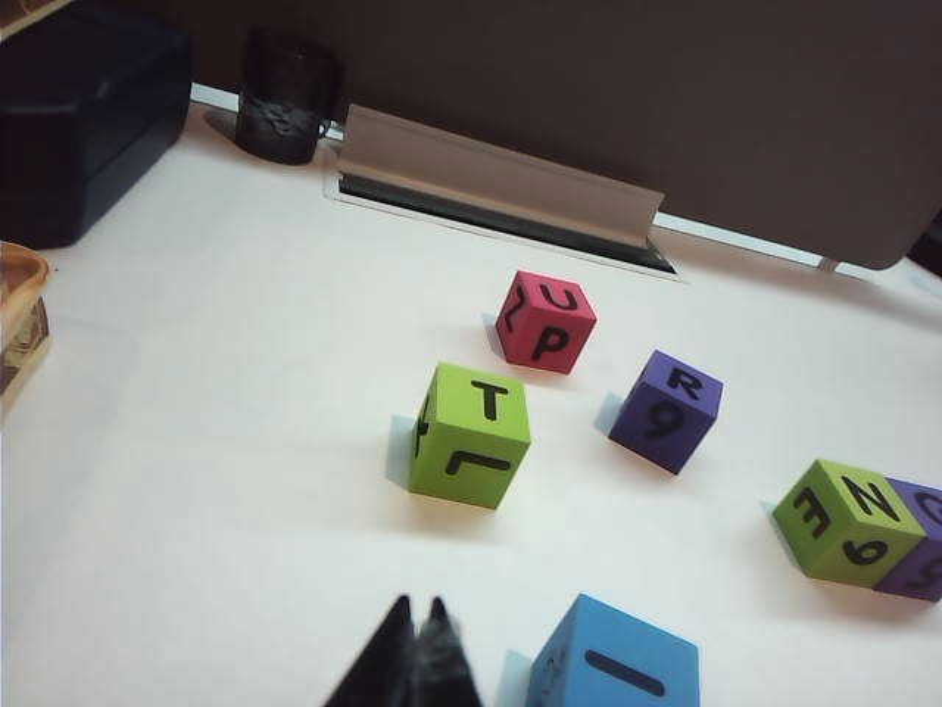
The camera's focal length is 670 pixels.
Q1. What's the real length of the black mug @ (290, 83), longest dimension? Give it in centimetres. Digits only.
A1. 11.3

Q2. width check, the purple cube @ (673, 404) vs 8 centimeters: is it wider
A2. no

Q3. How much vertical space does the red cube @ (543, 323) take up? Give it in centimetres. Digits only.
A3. 5.0

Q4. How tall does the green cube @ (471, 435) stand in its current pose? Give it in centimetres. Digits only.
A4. 5.1

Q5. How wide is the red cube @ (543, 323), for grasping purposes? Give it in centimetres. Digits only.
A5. 6.8

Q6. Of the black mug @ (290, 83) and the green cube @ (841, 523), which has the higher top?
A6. black mug

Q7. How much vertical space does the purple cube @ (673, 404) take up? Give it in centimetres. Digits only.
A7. 5.0

